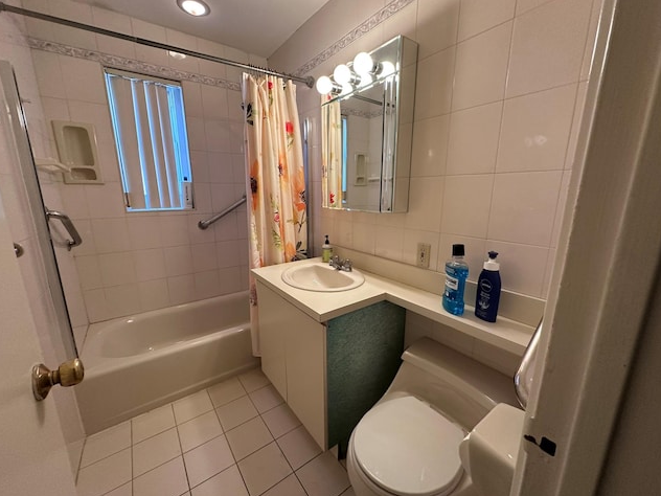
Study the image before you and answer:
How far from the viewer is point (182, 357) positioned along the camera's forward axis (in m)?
1.60

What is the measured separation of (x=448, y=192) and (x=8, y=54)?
6.56ft

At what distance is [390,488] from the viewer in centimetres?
76

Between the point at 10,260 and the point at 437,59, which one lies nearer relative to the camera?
the point at 10,260

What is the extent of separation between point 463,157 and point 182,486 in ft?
5.96

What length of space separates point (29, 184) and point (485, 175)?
6.03 ft

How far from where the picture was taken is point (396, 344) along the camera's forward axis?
134 centimetres

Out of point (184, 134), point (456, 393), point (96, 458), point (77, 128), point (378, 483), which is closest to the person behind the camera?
point (378, 483)

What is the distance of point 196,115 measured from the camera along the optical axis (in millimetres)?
1971

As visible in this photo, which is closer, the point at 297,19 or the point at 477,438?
the point at 477,438

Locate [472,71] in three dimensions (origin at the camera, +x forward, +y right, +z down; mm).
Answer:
(978, 515, -640)

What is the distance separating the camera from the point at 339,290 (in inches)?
47.6

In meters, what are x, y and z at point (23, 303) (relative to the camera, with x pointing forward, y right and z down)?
(0.48, -0.56, 0.10)

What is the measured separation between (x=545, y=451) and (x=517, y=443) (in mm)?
251

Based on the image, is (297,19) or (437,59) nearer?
(437,59)

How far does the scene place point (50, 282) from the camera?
1201 millimetres

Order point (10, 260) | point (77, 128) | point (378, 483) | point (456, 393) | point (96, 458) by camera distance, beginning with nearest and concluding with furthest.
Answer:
point (10, 260) < point (378, 483) < point (456, 393) < point (96, 458) < point (77, 128)

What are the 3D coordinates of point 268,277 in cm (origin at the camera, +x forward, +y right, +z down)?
(142, -33, 16)

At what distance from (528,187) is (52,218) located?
2159 mm

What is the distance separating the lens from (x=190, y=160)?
6.58ft

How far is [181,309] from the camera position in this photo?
2.12 m

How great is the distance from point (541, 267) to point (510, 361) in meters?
0.37

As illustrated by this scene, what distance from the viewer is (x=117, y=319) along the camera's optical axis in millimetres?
1893
